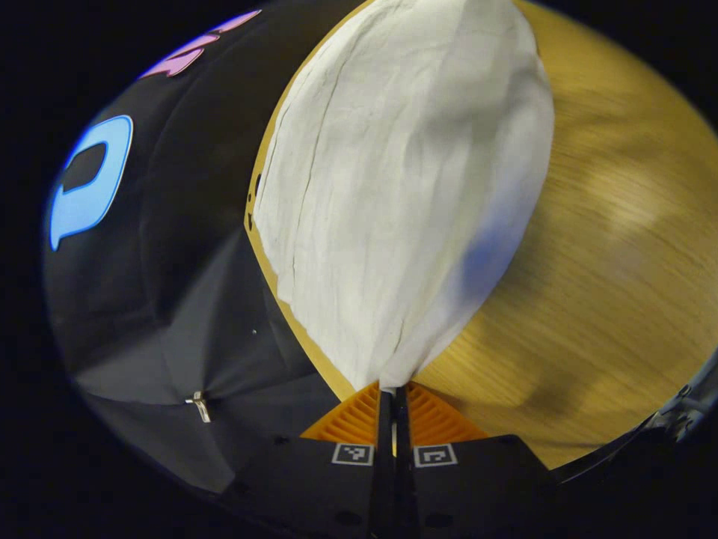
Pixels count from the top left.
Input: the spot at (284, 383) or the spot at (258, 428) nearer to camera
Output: The closer one is the spot at (258, 428).
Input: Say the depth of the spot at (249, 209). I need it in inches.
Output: 21.5in from the camera.
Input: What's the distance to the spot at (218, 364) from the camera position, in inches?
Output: I'd say 19.9in.
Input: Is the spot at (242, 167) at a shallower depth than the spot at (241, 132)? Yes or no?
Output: no
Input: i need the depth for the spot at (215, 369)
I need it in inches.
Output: 19.5in, roughly.
